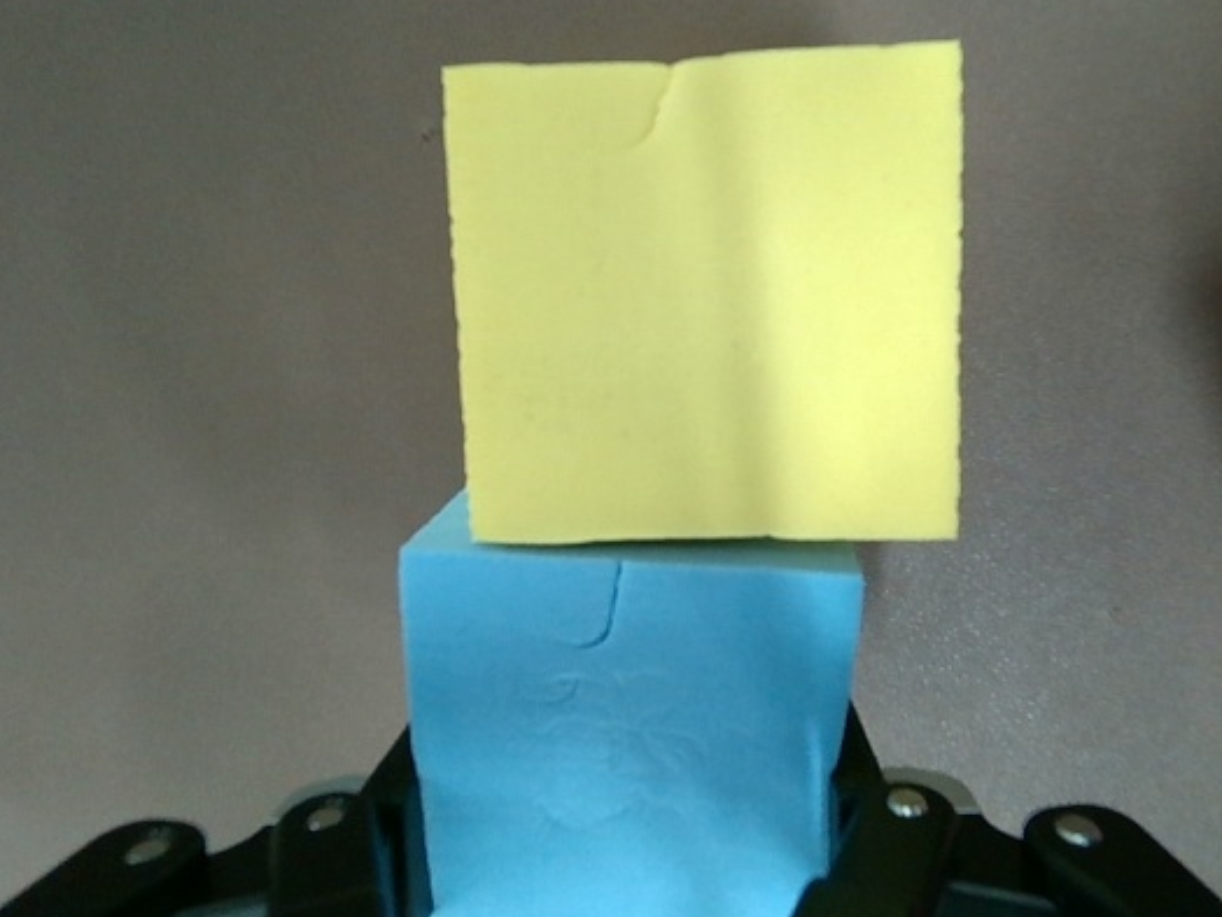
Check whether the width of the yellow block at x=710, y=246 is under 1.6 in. No
